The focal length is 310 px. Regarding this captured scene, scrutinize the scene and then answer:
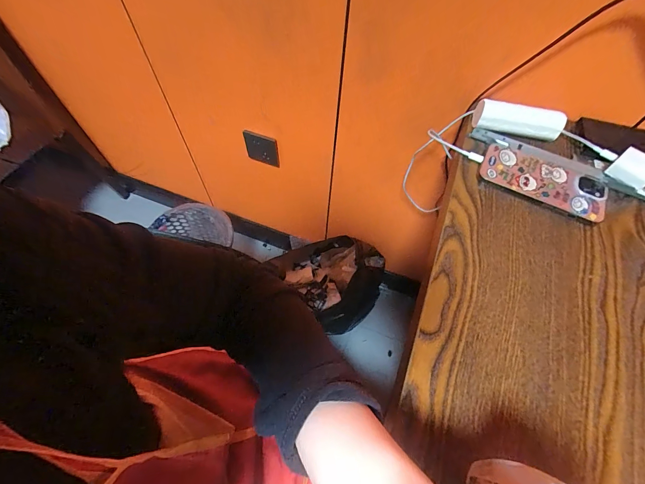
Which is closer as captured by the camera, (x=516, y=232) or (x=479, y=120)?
(x=516, y=232)

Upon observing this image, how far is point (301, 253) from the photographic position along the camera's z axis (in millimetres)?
927

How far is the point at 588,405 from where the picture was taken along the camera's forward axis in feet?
0.87

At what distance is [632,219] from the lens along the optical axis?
36.0cm

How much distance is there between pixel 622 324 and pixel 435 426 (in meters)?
0.22

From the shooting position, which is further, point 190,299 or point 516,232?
point 516,232

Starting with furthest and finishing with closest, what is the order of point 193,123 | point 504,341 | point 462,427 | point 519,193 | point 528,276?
point 193,123 > point 519,193 > point 528,276 > point 504,341 > point 462,427

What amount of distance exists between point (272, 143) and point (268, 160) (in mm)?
84

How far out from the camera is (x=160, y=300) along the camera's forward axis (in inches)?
10.10

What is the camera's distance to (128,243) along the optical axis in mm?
231

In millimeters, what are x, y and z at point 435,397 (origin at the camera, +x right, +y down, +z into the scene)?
(97, 134, 267)

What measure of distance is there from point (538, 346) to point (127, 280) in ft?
1.19

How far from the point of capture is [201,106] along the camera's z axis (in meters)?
0.71

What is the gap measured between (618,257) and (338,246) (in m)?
0.59

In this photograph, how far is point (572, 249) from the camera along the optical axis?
13.36 inches

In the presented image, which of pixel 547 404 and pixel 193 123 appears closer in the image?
pixel 547 404

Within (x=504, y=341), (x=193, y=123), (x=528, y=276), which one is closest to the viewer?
(x=504, y=341)

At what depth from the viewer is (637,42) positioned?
34.8 cm

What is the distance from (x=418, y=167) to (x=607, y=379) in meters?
0.42

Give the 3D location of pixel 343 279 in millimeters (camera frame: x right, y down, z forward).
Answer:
(55, 98, 813)

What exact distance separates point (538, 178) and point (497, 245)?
0.358ft

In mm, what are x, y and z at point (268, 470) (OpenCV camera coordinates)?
(-65, 271, 367)

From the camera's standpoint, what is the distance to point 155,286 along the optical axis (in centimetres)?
25.2
